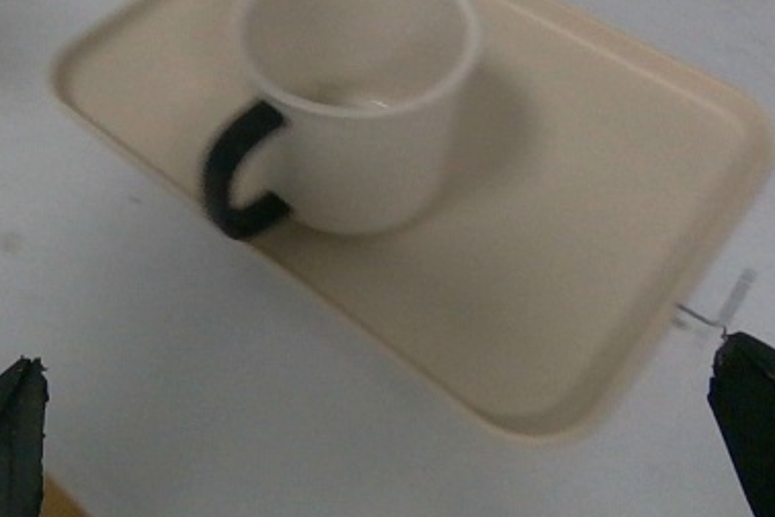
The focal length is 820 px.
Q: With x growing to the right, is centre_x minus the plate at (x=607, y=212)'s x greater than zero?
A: No.
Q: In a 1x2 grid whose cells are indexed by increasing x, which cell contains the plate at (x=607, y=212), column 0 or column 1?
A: Column 1.
